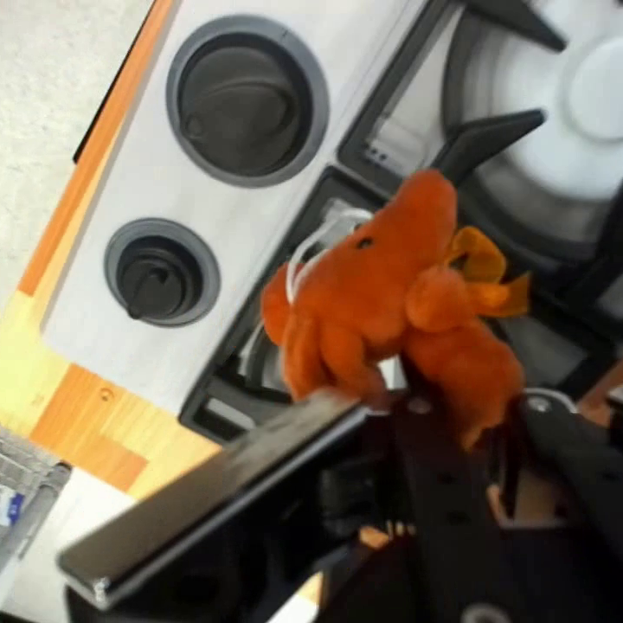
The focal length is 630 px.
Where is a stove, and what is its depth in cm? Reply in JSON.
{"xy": [264, 72], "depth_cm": 21.9}
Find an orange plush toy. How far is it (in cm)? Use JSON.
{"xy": [383, 304], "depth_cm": 13.2}
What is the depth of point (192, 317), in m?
0.265
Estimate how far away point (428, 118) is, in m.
0.221
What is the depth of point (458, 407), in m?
0.131
